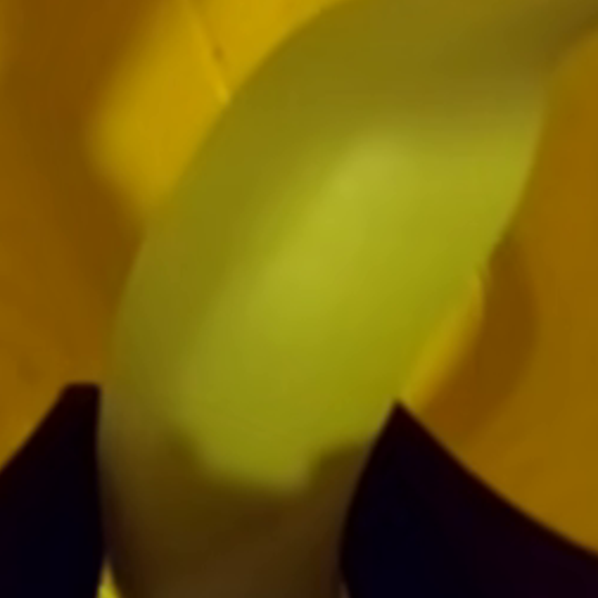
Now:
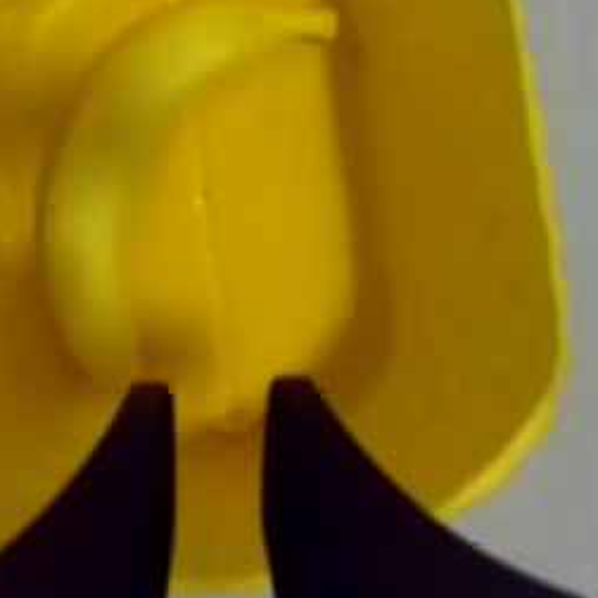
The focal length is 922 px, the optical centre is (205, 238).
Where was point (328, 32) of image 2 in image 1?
out of view
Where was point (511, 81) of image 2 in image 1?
out of view
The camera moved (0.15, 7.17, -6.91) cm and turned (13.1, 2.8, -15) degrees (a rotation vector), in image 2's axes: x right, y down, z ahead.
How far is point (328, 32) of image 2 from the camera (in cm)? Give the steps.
In image 1: out of view, so can't triangulate
Depth by eye ≈ 33.7 cm
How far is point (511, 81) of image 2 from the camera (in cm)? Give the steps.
In image 1: out of view, so can't triangulate
Depth by eye ≈ 22.7 cm
